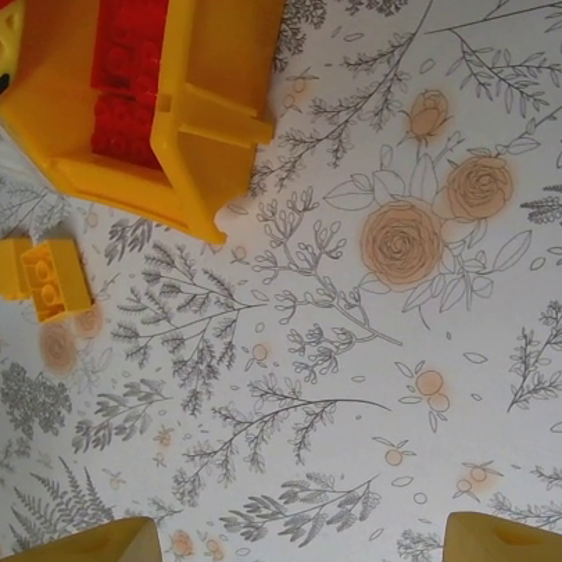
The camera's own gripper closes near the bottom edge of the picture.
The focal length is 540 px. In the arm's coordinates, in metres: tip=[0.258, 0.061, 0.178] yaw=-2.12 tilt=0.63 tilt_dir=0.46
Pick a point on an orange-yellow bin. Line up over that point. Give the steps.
Orange-yellow bin: pixel (210, 125)
Spot straight below the gripper: (500, 374)
Gap right in the image ≈ -0.111 m
Gap up in the image ≈ 0.108 m
Image right, in the arm's axes = (cos(yaw), sin(yaw)) = (cos(-2.12), sin(-2.12)) = (-0.522, -0.853)
Image up, in the arm's axes = (-sin(yaw), cos(yaw)) = (0.853, -0.522)
Move = gap right * image right + gap up * image up = -0.111 * (-0.522, -0.853) + 0.108 * (0.853, -0.522) = (0.150, 0.038) m
New position = tip + move = (0.258, 0.061) + (0.150, 0.038) = (0.408, 0.099) m
Distance to move = sqrt(0.150^2 + 0.038^2) = 0.155 m
Lined up already (within 0.02 m)? 0.155 >= 0.02, so no
